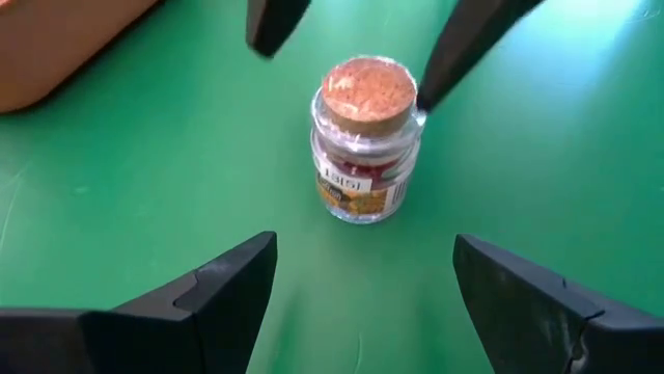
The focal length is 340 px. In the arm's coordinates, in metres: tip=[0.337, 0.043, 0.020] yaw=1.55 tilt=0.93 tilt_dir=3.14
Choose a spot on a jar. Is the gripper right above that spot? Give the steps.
Jar: at (367, 140)
Going straight down, the gripper lands at: (362, 278)
Offset right in the picture ~ 0.001 m
Offset up in the picture ~ 0.024 m
Picture right, in the arm's axes = (cos(yaw), sin(yaw)) = (cos(1.55), sin(1.55)) = (0.021, 1.000)
Picture up, in the arm's axes = (-sin(yaw), cos(yaw)) = (-1.000, 0.021)
Move = offset right * picture right + offset up * picture up = 0.001 * (0.021, 1.000) + 0.024 * (-1.000, 0.021) = (-0.024, 0.002) m
Goal = tip + move = (0.337, 0.043) + (-0.024, 0.002) = (0.313, 0.045) m
Length of the move = sqrt((-0.024)**2 + 0.002**2) = 0.024 m
Lined up (within 0.02 m)? 0.024 >= 0.02, so no
